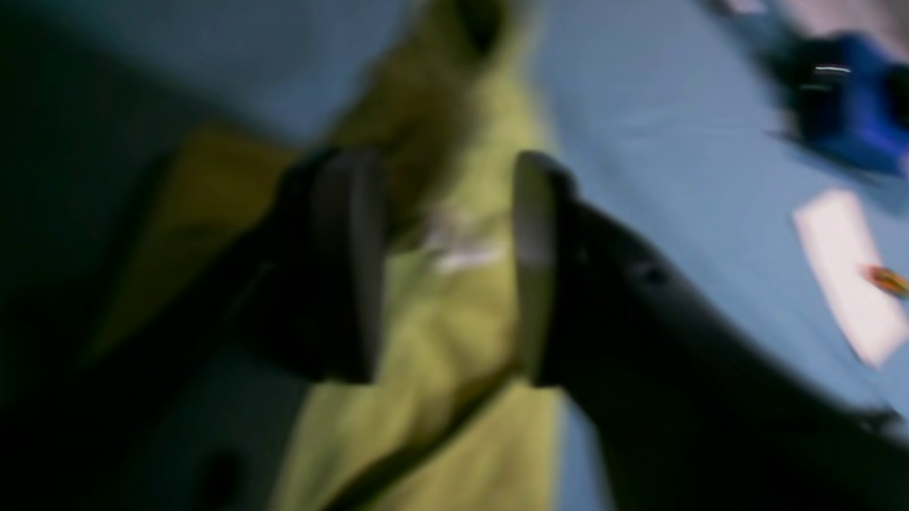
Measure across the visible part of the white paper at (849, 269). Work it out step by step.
True size ≈ 15.5 cm
Opposite edges: (819, 197), (887, 358)
Size in the image = √((887 - 819)² + (358 - 197)²) = 175 px
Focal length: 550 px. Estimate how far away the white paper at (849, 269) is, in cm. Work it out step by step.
Distance from the camera = focal length · true size / size in the image = 550 · 15.5 / 175 = 48.7 cm
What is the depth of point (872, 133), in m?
0.448
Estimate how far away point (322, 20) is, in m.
0.278
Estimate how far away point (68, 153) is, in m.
0.218
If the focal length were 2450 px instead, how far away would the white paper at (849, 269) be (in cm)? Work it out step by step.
Distance from the camera = focal length · true size / size in the image = 2450 · 15.5 / 175 = 217.0 cm
